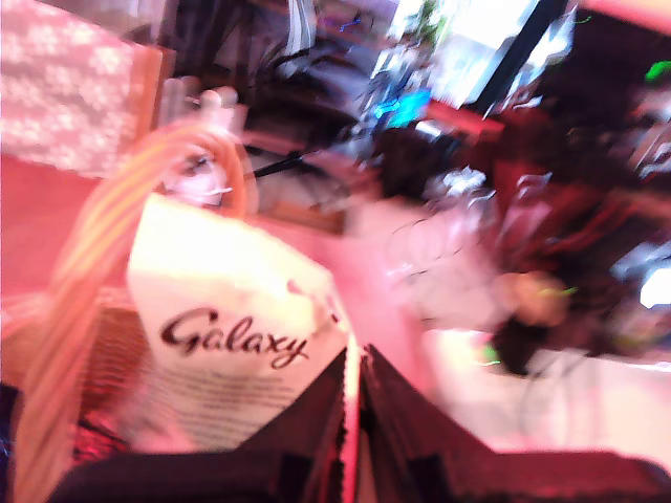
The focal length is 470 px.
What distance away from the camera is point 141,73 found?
22.26 inches

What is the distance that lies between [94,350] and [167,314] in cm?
22.6

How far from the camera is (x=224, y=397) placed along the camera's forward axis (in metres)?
0.126

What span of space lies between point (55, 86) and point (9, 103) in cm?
5.6

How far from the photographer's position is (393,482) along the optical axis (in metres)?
0.088

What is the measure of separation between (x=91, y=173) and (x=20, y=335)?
1.319 feet

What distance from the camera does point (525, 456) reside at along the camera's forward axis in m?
0.057

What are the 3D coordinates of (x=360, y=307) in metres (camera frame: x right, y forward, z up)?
(0.021, 0.575, -0.061)

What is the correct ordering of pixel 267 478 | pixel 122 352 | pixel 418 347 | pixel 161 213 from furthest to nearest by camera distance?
pixel 418 347, pixel 122 352, pixel 161 213, pixel 267 478

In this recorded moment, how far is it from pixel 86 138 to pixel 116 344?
0.386 metres

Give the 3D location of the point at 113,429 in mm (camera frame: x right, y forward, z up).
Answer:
(-158, 329, -119)

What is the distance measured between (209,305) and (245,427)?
0.037 meters

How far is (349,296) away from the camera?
1.928 feet

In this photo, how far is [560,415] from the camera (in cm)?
52.6

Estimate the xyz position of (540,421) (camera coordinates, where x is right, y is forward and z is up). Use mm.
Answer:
(210, 506, -175)

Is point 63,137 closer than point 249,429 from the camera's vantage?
No

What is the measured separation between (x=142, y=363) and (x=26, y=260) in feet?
0.710

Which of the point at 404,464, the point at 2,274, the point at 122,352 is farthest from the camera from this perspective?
the point at 2,274

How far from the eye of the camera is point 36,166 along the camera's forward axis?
57.8 centimetres

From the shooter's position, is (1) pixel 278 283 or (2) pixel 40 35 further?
(2) pixel 40 35

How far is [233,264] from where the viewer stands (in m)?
0.116

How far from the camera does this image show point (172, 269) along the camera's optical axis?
0.113 metres

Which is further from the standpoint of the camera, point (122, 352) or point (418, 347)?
point (418, 347)
